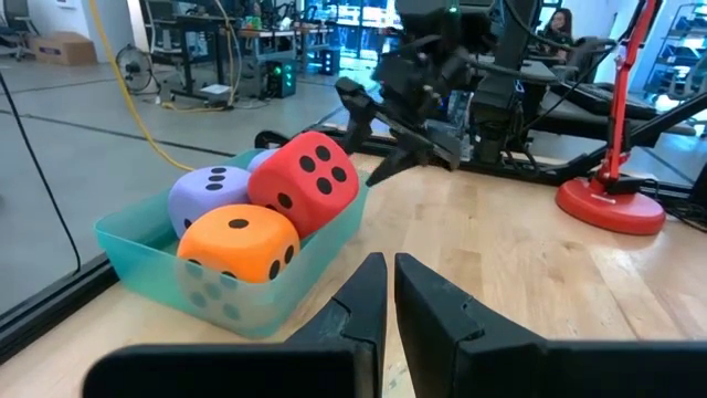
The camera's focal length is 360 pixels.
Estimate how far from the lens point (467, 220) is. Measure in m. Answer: 0.51 metres
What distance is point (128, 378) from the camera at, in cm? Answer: 4 centimetres
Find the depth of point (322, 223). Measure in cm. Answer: 33 centimetres
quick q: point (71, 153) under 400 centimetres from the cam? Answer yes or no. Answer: Yes
